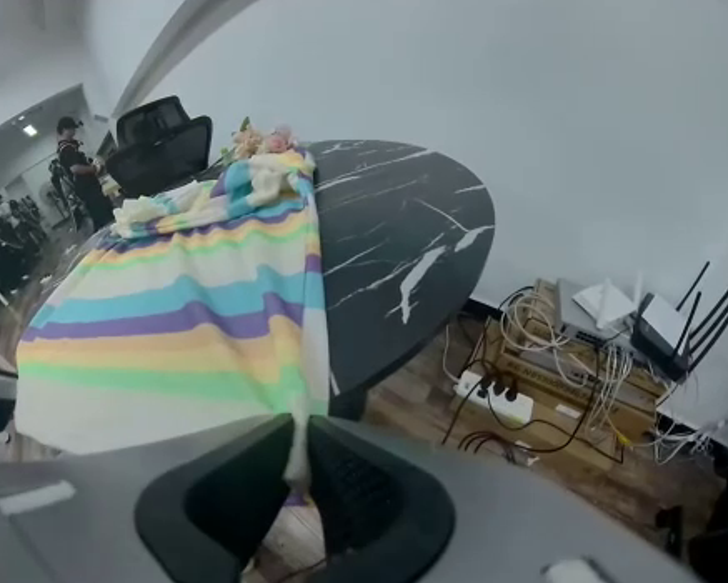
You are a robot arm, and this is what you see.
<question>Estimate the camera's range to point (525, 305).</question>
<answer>28.0 in</answer>
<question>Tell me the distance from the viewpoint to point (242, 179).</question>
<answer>12.1 in</answer>
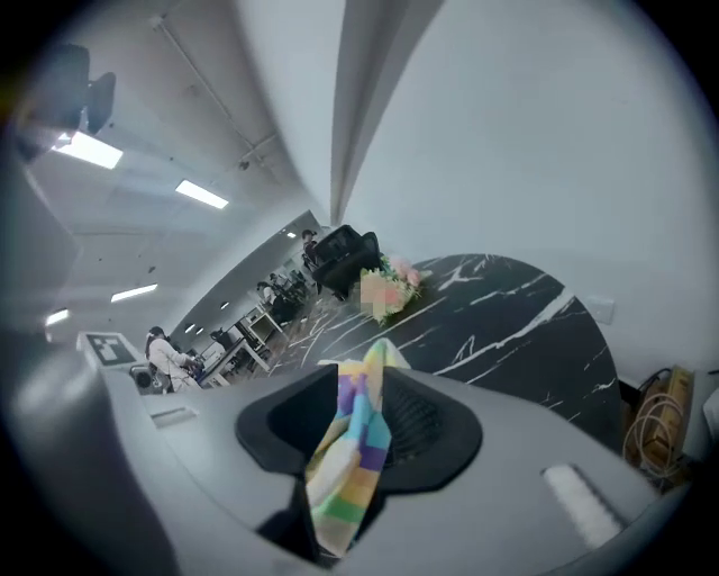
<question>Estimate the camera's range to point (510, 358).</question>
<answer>5.6 in</answer>
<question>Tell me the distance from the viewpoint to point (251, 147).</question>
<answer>76.3 in</answer>
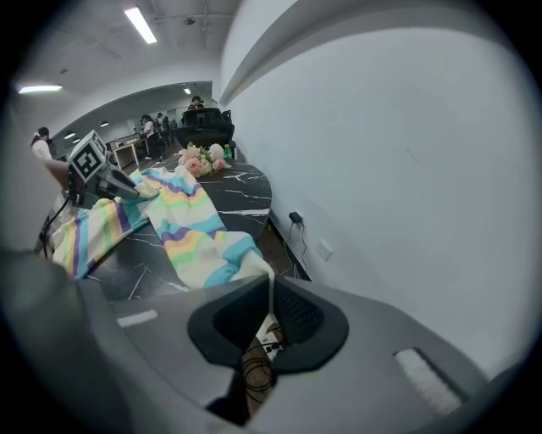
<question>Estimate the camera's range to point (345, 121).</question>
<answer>14.3 in</answer>
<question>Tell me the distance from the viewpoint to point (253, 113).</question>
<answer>43.6 in</answer>
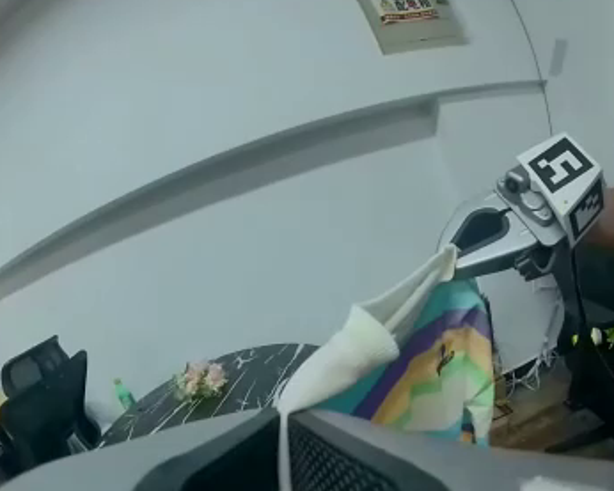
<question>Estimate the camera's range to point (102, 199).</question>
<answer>39.5 in</answer>
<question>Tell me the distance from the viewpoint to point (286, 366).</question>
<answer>30.7 in</answer>
